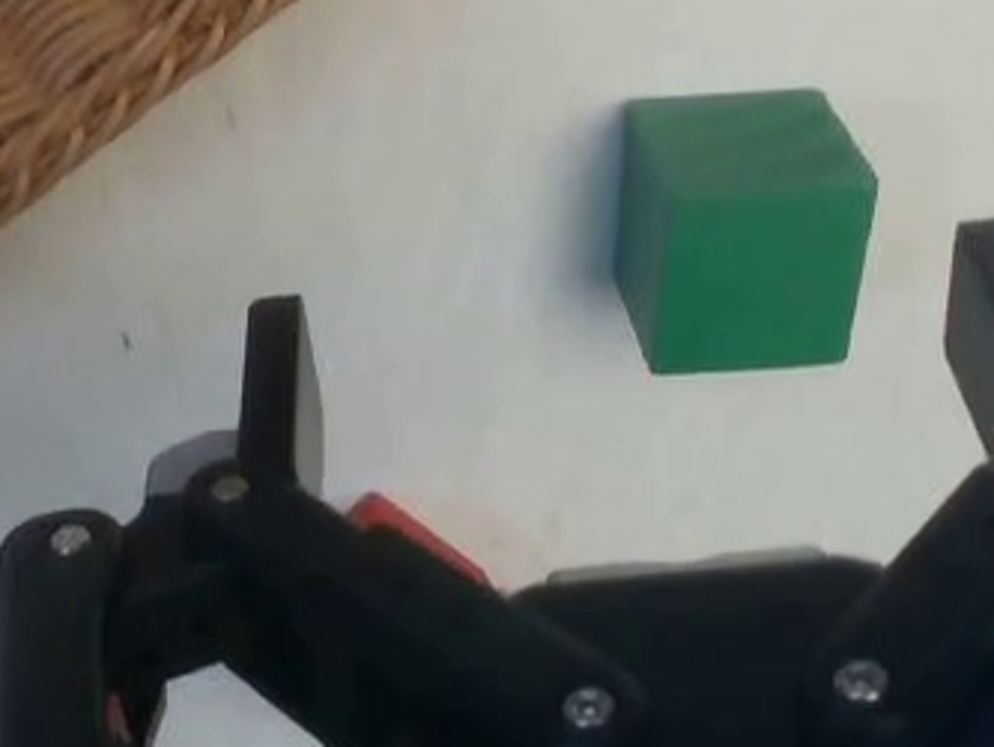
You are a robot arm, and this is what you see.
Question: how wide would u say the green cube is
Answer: 0.061 m

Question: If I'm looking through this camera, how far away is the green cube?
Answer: 0.411 m

